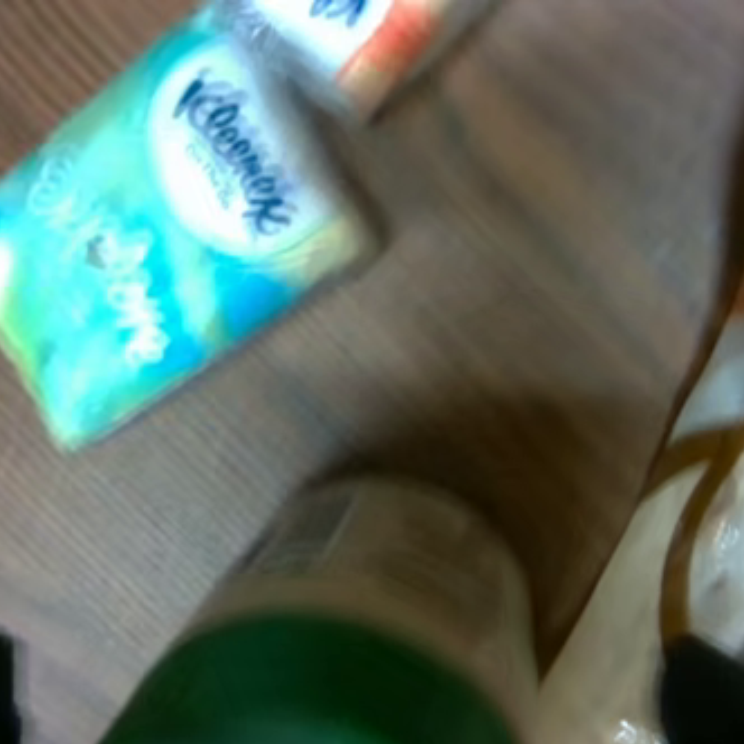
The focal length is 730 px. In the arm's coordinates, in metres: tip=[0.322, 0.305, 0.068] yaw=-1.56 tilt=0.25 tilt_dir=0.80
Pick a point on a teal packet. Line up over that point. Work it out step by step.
Teal packet: at (171, 220)
Spot straight below the gripper: (350, 667)
Offset right in the picture: about -0.041 m
Offset up in the picture: about 0.055 m
Picture right, in the arm's axes = (cos(yaw), sin(yaw)) = (cos(-1.56), sin(-1.56)) = (0.011, -1.000)
Picture up, in the arm's axes = (-sin(yaw), cos(yaw)) = (1.000, 0.011)
Move = offset right * picture right + offset up * picture up = -0.041 * (0.011, -1.000) + 0.055 * (1.000, 0.011) = (0.055, 0.042) m
New position = tip + move = (0.322, 0.305) + (0.055, 0.042) = (0.377, 0.347) m
Length of the move = sqrt(0.055^2 + 0.042^2) = 0.069 m
Lined up already (within 0.02 m)? 0.069 >= 0.02, so no
